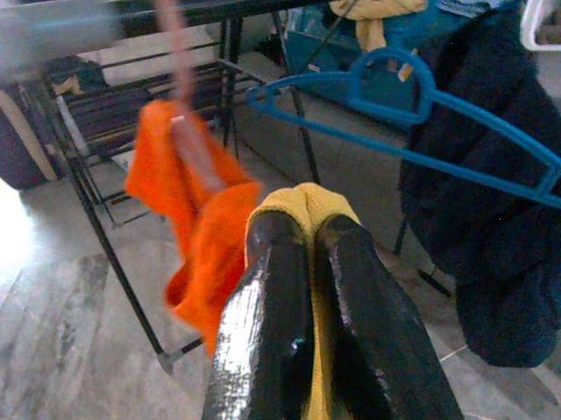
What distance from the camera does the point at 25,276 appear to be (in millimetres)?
1093

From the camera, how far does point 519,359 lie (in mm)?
432

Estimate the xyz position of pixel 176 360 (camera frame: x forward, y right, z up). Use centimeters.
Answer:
(86.4, -25.8, -37.3)

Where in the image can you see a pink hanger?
(185, 123)

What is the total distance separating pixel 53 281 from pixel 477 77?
1192 millimetres

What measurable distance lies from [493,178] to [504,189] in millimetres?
17

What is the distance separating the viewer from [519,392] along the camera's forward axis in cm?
79.8

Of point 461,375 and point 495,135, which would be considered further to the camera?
point 461,375

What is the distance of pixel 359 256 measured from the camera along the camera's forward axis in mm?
70

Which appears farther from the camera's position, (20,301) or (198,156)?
(20,301)

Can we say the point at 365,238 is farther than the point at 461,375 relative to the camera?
No

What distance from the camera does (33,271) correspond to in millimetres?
1104

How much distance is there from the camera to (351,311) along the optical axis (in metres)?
0.06

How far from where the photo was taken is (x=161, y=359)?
838 mm

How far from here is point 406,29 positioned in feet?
2.48

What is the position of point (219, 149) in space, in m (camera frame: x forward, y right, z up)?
(0.278, -0.049, 0.047)

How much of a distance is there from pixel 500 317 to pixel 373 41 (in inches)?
24.65

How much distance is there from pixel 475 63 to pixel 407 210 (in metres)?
0.22
